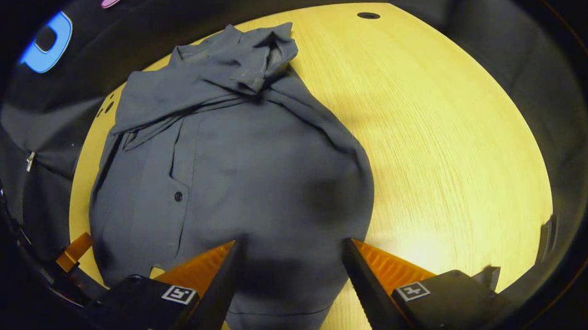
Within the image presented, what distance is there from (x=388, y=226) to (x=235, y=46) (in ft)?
1.462

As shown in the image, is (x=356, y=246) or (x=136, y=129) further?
(x=136, y=129)

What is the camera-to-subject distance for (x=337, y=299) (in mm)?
141

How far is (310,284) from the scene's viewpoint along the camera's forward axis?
14.7 cm

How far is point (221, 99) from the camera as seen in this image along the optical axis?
245mm

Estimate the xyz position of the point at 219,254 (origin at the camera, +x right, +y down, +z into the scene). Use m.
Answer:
(-0.052, 0.073, 0.121)

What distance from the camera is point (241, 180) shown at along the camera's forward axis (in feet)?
0.684

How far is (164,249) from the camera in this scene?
0.601 ft

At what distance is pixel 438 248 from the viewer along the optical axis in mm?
136

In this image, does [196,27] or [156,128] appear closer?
[156,128]

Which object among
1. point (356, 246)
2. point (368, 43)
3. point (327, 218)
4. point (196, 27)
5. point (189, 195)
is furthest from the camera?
point (196, 27)

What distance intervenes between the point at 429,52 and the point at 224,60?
0.369 meters

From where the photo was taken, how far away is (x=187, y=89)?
0.888 feet

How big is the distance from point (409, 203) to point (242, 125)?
214 millimetres

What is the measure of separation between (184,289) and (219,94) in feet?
0.837

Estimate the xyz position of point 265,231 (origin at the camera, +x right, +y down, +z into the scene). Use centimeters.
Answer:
(-2.6, 7.1, 17.8)

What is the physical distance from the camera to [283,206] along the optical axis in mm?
186

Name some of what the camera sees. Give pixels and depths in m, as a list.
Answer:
- shirt [237,174]: 0.213 m
- tabletop [449,136]: 0.175 m
